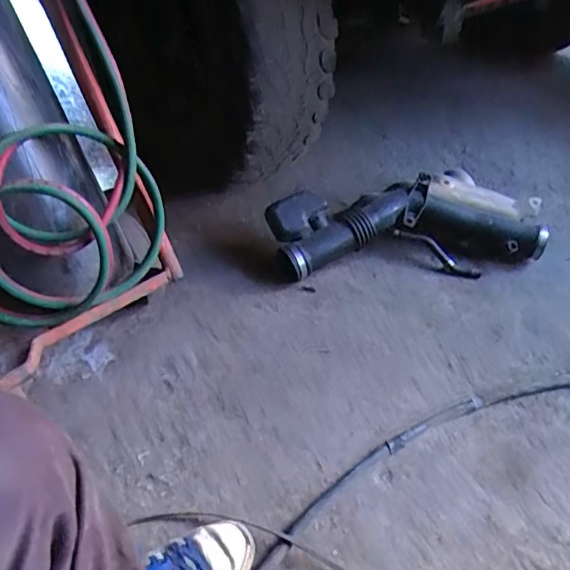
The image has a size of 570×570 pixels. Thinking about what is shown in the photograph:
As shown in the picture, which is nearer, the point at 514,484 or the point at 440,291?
the point at 514,484

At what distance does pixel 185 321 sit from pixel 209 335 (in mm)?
69

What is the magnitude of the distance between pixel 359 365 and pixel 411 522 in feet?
0.921

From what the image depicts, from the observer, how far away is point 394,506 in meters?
0.766

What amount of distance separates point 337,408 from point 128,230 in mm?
493

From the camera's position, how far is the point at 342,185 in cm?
144.0

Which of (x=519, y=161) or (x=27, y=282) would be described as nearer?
(x=27, y=282)

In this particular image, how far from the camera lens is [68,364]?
39.64 inches

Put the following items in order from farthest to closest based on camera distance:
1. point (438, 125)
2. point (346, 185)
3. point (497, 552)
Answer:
point (438, 125) > point (346, 185) > point (497, 552)

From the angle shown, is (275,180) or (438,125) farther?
(438,125)

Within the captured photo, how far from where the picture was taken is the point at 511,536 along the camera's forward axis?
2.421 ft

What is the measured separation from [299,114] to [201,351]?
517 mm

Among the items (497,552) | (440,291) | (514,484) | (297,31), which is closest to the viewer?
(497,552)

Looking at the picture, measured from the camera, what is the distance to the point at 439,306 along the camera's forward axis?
107.2 cm

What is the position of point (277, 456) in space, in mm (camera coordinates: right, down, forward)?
(-12, 265, 836)

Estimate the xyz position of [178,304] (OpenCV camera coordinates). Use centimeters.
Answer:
(-21.6, 3.9, 109.6)

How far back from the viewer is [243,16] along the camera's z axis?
81.2 cm

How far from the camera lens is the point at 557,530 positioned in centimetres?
74.6

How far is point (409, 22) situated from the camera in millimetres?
1483

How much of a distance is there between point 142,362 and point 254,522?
0.384m

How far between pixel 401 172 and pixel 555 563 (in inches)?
40.97

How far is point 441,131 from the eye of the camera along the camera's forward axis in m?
1.614

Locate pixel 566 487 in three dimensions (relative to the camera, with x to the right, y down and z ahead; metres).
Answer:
(0.413, 0.297, 0.791)
